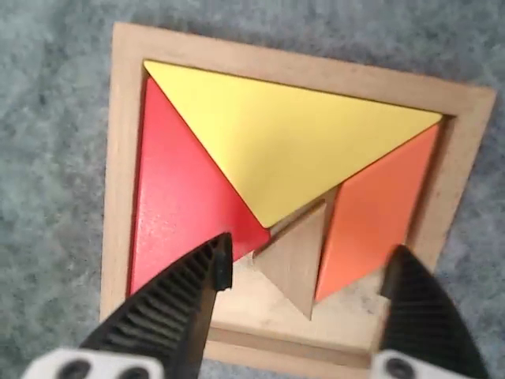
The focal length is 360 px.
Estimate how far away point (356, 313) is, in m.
0.144
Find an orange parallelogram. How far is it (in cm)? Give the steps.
Pixel: (371, 222)
Edge pixels: (335, 200), (408, 223)
Span in the image = √((408 − 335)² + (223 − 200)²) = 77 px
Physical span ≈ 2.6 cm
Distance = focal length × physical span ÷ span in the image = 360 × 2.6 ÷ 77 = 12.2 cm
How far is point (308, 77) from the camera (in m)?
0.114
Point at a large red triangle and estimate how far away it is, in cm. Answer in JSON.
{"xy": [182, 198], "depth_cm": 12.9}
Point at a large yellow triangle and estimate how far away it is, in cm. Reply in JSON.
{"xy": [284, 151], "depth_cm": 12.1}
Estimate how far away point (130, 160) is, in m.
0.127
